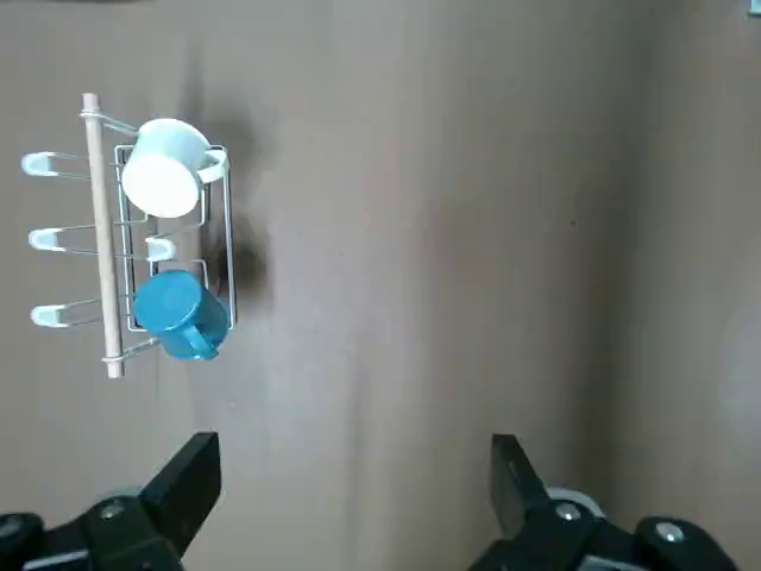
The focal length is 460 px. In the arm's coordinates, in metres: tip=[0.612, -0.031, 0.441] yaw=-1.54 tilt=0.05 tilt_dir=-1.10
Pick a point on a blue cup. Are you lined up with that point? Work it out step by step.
Blue cup: pixel (181, 314)
Where the gripper would land: (366, 295)
Offset right in the image ≈ -0.170 m
Offset up in the image ≈ 0.001 m
Image right, in the arm's axes = (cos(yaw), sin(yaw)) = (cos(-1.54), sin(-1.54)) = (0.031, -1.000)
Image up, in the arm's axes = (-sin(yaw), cos(yaw)) = (1.000, 0.031)
Move = offset right * image right + offset up * image up = -0.170 * (0.031, -1.000) + 0.001 * (1.000, 0.031) = (-0.004, 0.170) m
Target = tip + move = (0.612, -0.031) + (-0.004, 0.170) = (0.608, 0.139) m
Length of the move = sqrt((-0.004)^2 + 0.170^2) = 0.170 m
Lined up (within 0.02 m)? 0.170 >= 0.02, so no
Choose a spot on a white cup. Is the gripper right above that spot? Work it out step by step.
White cup: pixel (169, 167)
Where the gripper would land: (366, 295)
Offset right in the image ≈ -0.172 m
Offset up in the image ≈ 0.134 m
Image right, in the arm's axes = (cos(yaw), sin(yaw)) = (cos(-1.54), sin(-1.54)) = (0.031, -1.000)
Image up, in the arm's axes = (-sin(yaw), cos(yaw)) = (1.000, 0.031)
Move = offset right * image right + offset up * image up = -0.172 * (0.031, -1.000) + 0.134 * (1.000, 0.031) = (0.129, 0.176) m
Target = tip + move = (0.612, -0.031) + (0.129, 0.176) = (0.741, 0.145) m
Length of the move = sqrt(0.129^2 + 0.176^2) = 0.218 m
Lined up (within 0.02 m)? 0.218 >= 0.02, so no
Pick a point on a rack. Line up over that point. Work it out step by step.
Rack: pixel (104, 237)
Where the gripper would land: (366, 295)
Offset right in the image ≈ -0.229 m
Offset up in the image ≈ 0.073 m
Image right, in the arm's axes = (cos(yaw), sin(yaw)) = (cos(-1.54), sin(-1.54)) = (0.031, -1.000)
Image up, in the arm's axes = (-sin(yaw), cos(yaw)) = (1.000, 0.031)
Move = offset right * image right + offset up * image up = -0.229 * (0.031, -1.000) + 0.073 * (1.000, 0.031) = (0.066, 0.231) m
Target = tip + move = (0.612, -0.031) + (0.066, 0.231) = (0.678, 0.200) m
Length of the move = sqrt(0.066^2 + 0.231^2) = 0.240 m
Already lined up (within 0.02 m)? 0.240 >= 0.02, so no
